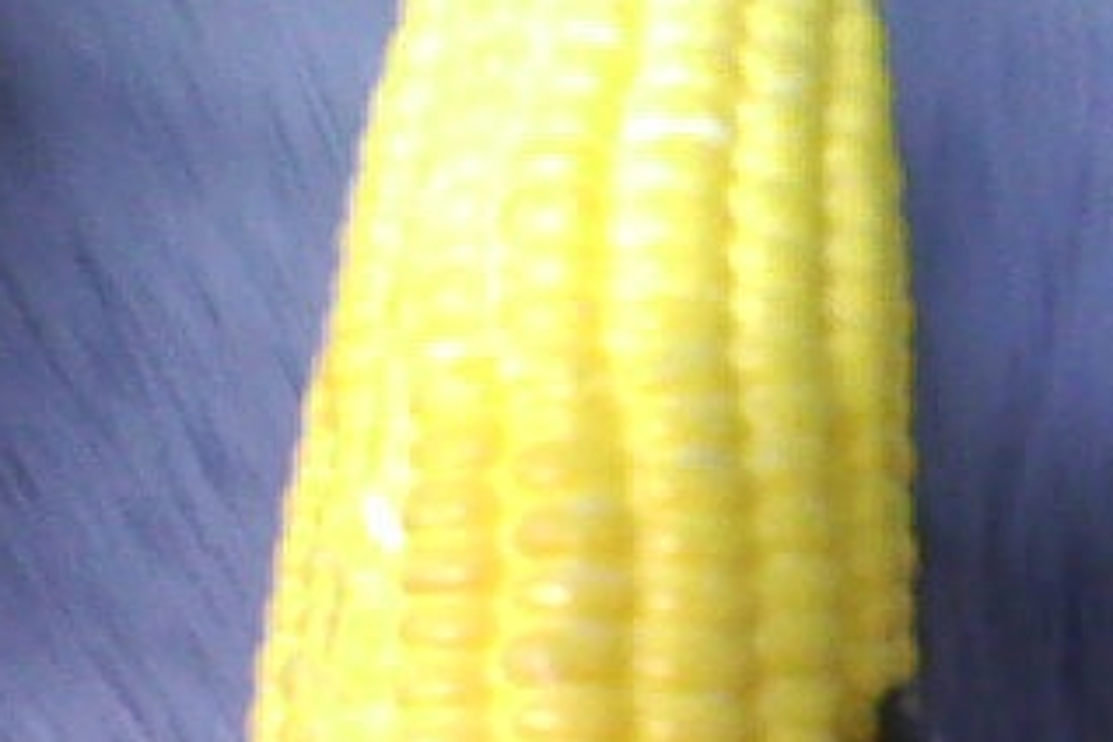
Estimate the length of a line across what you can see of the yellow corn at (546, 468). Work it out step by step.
Real span ≈ 4.1 cm
Edge pixels: (299, 467), (908, 471)
Apparent span = √((908 − 299)² + (471 − 467)²) = 609 px
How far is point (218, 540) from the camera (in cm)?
22.2
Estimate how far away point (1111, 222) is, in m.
0.21
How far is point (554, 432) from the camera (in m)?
0.10
